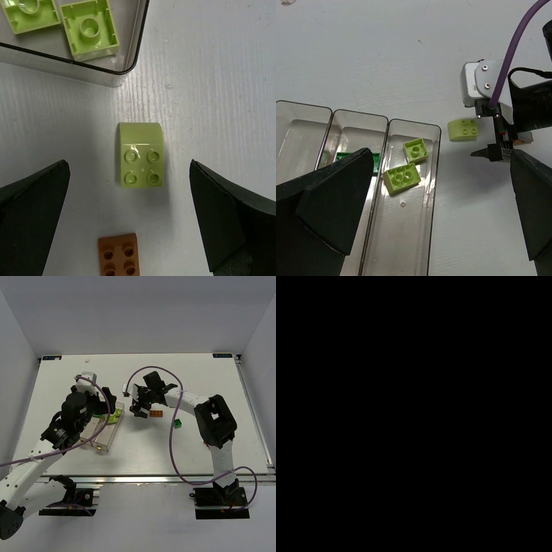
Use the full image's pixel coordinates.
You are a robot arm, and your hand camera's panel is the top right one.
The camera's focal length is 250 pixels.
Question: How far left or right should I steer the arm to line up with the containers @ (x=413, y=125)? (Unit: millimetres) Positive means right.
Answer: -51

Question: how far is the containers @ (x=413, y=125) in front of gripper along the direction its pointing
(Unit: millimetres)
Answer: 161

